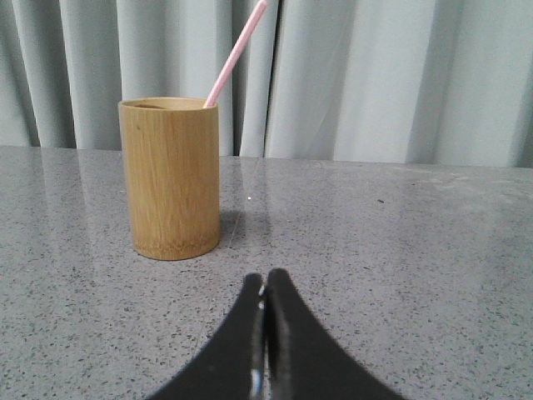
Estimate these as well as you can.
Question: How much jaw opening does the tall tan bamboo cup require?
A: 56.0 cm
B: 28.7 cm
C: 7.6 cm
D: 14.7 cm
Answer: C

Question: What is the longest dimension of the tall tan bamboo cup?
A: 50.5 cm
B: 8.0 cm
C: 27.4 cm
D: 14.8 cm
Answer: D

Question: How much distance lies between the straight chopstick near (236, 54) and the tall tan bamboo cup near (171, 178), point to point?
A: 29.3 cm
B: 12.0 cm
C: 18.8 cm
D: 45.8 cm
Answer: B

